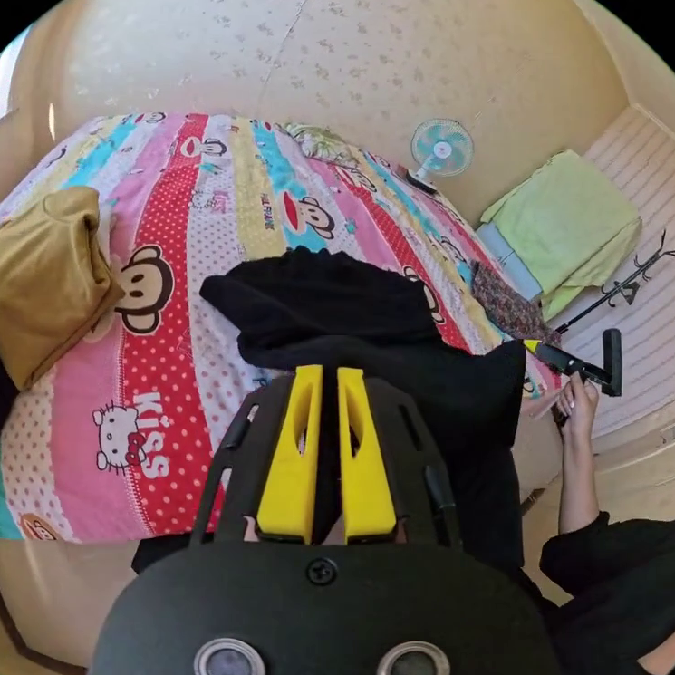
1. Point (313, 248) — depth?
~568 millimetres
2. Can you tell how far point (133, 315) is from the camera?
~304 millimetres
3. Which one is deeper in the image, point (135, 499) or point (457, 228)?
point (457, 228)
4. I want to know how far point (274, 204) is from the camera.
~599 millimetres
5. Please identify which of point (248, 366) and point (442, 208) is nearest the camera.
point (248, 366)
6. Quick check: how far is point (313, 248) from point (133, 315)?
~395 millimetres
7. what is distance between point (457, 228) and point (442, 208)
~190 millimetres
